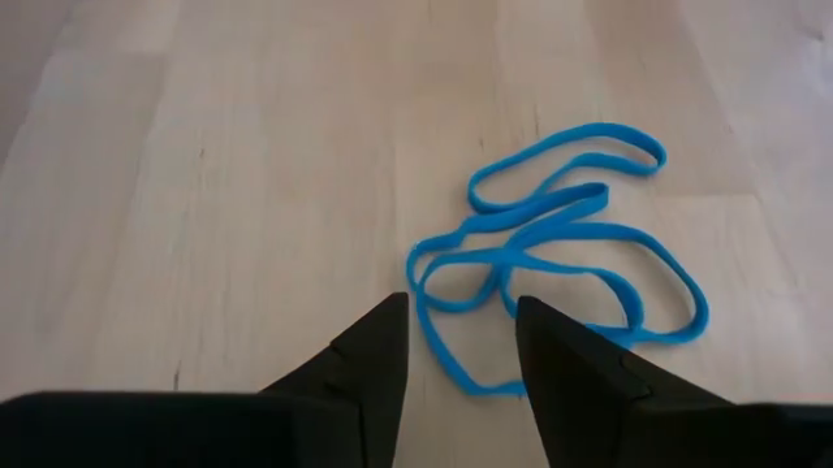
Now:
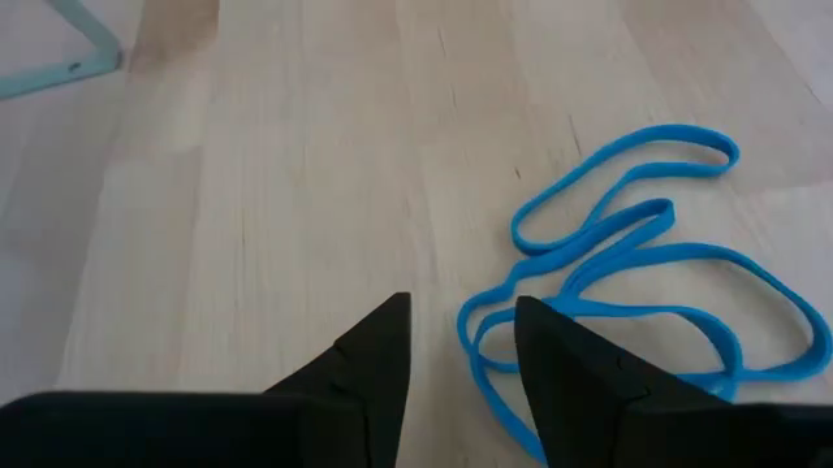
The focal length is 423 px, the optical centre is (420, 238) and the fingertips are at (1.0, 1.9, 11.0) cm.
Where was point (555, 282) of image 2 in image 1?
[499, 239]
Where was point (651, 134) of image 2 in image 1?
[598, 130]
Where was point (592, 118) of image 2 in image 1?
[553, 109]
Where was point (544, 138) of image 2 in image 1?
[509, 117]
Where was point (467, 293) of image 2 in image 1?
[419, 237]
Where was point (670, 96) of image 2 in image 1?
[618, 102]
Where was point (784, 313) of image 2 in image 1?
[676, 292]
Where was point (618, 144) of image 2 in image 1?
[570, 134]
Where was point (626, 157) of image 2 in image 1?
[575, 145]
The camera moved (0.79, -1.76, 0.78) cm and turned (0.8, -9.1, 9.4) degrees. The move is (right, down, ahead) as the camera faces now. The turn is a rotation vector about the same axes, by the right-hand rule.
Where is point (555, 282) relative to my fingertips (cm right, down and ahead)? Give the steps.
In image 1: (499, 239)
Lens distortion: small
With the camera's turn undone = (499, 239) rotated by (-0.8, 9.1, -9.4) degrees = (570, 226)
Shift in y = 226 - 282 = -56 px
Pixels from centre = 226 - 238 = -12 px
Depth = (focal length * move down - pixels from centre * move ahead) / shift = (423 * (-1.76) - (-12) * 0.78) / (-56) = (-744.48 - (-9.36)) / (-56) = -735.12 / (-56) = 13.1 cm
Right of the camera = (x - centre x) * depth / focal length = (555 - 420) * 13.1 / 423 = 4.2 cm
Down from the camera = (y - centre y) * depth / focal length = (282 - 238) * 13.1 / 423 = 1.4 cm
Offset = (right, down, depth) - fingertips = (4.2, 1.4, 13.1) - (1.0, 1.9, 11.0) = (3.2, -0.5, 2.1) cm
Between the fingers? no
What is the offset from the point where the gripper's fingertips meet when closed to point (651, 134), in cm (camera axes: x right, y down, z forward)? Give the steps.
In image 1: (598, 130)
Lens distortion: small
With the camera's turn undone = (598, 130) rotated by (-0.8, 9.1, -9.4) degrees = (660, 92)
Shift in y = 92 - 134 = -42 px
Pixels from centre = 92 - 238 = -146 px
Depth = (focal length * move down - pixels from centre * move ahead) / shift = (423 * (-1.76) - (-146) * 0.78) / (-42) = (-744.48 - (-113.88)) / (-42) = -630.6 / (-42) = 15.0 cm
Right of the camera = (x - centre x) * depth / focal length = (651 - 420) * 15.0 / 423 = 8.2 cm
Down from the camera = (y - centre y) * depth / focal length = (134 - 238) * 15.0 / 423 = -3.7 cm
Offset = (right, down, depth) - fingertips = (8.2, -3.7, 15.0) - (1.0, 1.9, 11.0) = (7.2, -5.6, 4.0) cm
Between the fingers? no
